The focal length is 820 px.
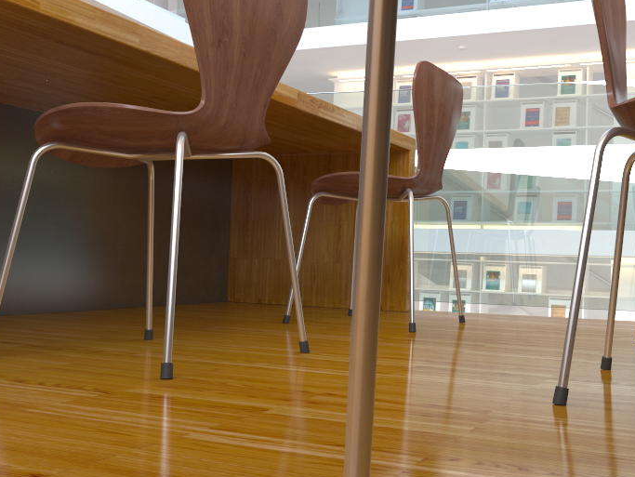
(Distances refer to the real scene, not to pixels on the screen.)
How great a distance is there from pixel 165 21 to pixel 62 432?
8.06m

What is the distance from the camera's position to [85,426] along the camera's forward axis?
85 cm

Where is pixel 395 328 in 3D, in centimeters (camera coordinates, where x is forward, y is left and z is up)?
(213, -20, -23)

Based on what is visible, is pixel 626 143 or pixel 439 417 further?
pixel 626 143

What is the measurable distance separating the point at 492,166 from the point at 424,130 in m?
0.77

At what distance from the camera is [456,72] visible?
896cm

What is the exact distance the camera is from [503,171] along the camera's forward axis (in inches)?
112

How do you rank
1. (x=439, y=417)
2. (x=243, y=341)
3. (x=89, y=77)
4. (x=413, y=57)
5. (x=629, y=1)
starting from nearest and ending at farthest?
(x=439, y=417) → (x=243, y=341) → (x=89, y=77) → (x=629, y=1) → (x=413, y=57)

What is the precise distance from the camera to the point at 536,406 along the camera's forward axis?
101 cm

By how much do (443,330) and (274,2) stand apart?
102 centimetres

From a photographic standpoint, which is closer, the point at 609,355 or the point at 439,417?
the point at 439,417

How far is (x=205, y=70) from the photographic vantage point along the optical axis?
1.29 meters

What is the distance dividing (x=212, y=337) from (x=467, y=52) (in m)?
7.15

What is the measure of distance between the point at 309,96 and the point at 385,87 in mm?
1857

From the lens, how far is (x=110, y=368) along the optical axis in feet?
4.16

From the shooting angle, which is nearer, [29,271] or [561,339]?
[561,339]

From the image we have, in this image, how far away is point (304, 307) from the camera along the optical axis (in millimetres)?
2949

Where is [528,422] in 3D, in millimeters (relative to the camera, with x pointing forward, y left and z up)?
(911, -235, -205)

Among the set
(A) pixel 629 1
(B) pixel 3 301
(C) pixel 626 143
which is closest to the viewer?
(B) pixel 3 301

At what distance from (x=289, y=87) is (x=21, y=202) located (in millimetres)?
875

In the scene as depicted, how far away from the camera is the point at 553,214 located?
2762 mm

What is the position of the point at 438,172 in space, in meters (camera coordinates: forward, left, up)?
(2.29, -0.34, 0.18)

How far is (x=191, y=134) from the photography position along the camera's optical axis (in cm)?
133
